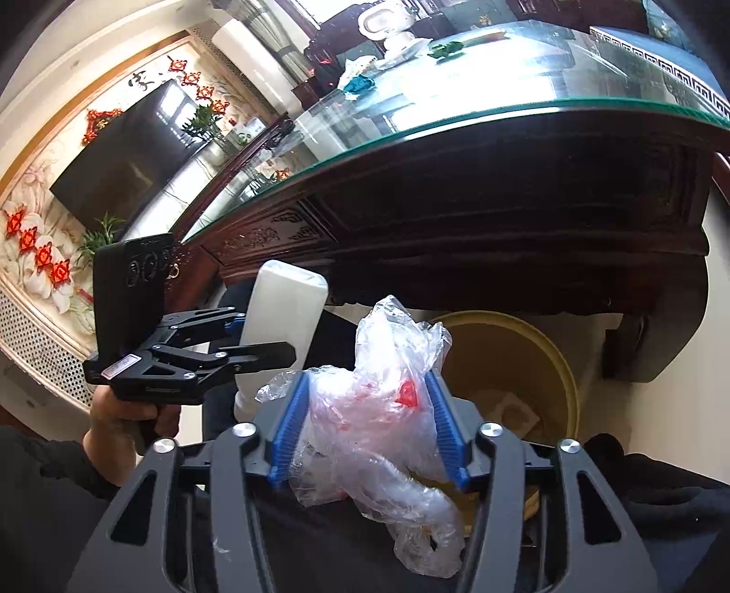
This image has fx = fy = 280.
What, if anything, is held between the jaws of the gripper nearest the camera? The gripper is holding a crumpled, clear plastic bag with a bit of red on it.
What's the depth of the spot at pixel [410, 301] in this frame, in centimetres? 42.3 centimetres from the camera.
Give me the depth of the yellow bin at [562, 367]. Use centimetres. Roughly 25.4 centimetres.
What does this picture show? It shows a gripper holding crumpled clear plastic by a round yellowish bin, in a room with a dark wooden table topped with glass.
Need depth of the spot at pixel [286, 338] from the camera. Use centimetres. Close to 18.3 centimetres.
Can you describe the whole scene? Seen from a gripper-mounted camera, a person in dark clothes sits at a dark carved wooden table with a glass top, with a round yellowish bin on the floor below. The near gripper pinches crumpled clear plastic, while a second hand-held gripper on the left holds a white bottle-like container. In the tilted background, a black television hangs on a wall with red decorations, and there are green plants near it.
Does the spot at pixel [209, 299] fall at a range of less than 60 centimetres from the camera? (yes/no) no
